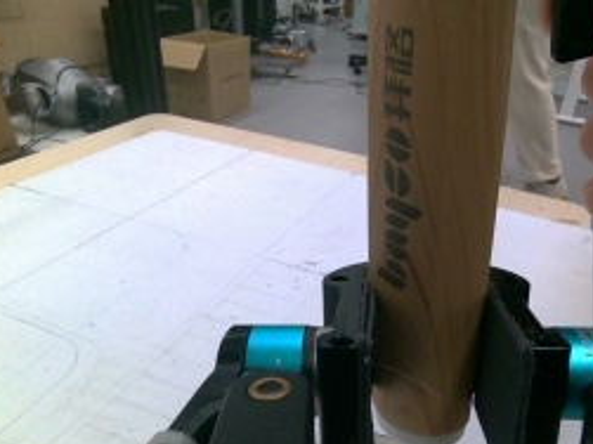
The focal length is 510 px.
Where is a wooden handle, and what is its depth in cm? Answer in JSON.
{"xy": [438, 201], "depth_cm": 8.4}
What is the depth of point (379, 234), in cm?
9.1
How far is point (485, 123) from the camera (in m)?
0.08
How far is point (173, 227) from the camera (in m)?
0.42
